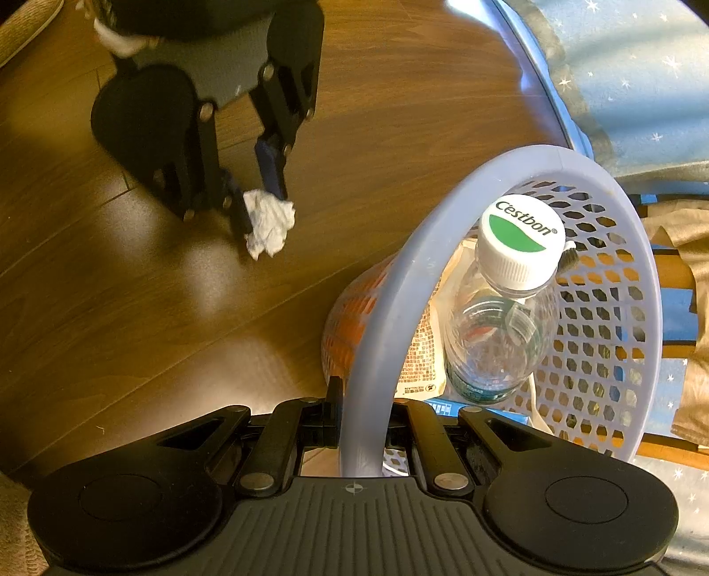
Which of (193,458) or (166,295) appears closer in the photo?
(193,458)

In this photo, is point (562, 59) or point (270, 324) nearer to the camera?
point (270, 324)

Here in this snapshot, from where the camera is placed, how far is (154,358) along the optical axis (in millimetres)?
204

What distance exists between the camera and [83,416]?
172 mm

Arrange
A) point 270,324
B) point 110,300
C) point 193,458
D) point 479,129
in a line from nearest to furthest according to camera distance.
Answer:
point 193,458 → point 110,300 → point 270,324 → point 479,129

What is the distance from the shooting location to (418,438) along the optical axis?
7.3cm

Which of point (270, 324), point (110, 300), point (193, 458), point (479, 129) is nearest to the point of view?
point (193, 458)

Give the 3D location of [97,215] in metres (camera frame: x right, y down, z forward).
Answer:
(-0.187, -0.066, 0.176)

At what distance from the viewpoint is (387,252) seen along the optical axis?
0.302 metres

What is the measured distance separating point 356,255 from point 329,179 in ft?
0.235

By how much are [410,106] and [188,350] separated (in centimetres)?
33.2

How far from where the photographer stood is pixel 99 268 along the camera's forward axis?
0.590 feet

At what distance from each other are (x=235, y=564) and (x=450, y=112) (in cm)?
44.8

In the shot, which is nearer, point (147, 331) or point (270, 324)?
point (147, 331)

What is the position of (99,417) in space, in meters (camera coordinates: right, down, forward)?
(-0.191, 0.081, 0.179)

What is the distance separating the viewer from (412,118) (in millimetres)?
319

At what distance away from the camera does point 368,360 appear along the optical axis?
8.2cm

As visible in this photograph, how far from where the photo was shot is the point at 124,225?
0.617ft

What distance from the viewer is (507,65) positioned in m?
0.440

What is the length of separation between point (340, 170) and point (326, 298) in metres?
0.115

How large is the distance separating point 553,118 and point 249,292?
69.7cm

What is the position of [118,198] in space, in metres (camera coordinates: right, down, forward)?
(-0.173, -0.080, 0.183)
